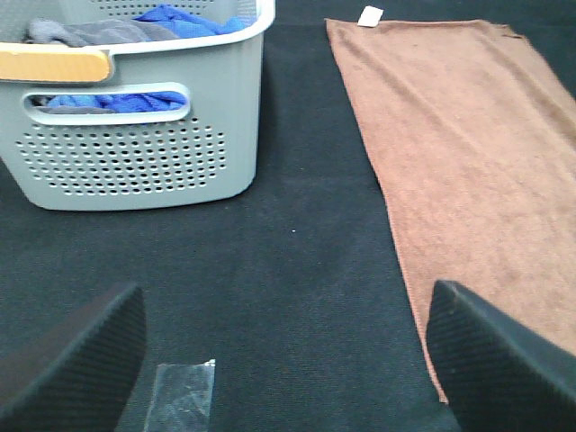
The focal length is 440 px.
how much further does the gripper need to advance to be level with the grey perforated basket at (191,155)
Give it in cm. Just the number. 28.5
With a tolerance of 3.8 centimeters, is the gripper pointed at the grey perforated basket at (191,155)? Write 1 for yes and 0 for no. 0
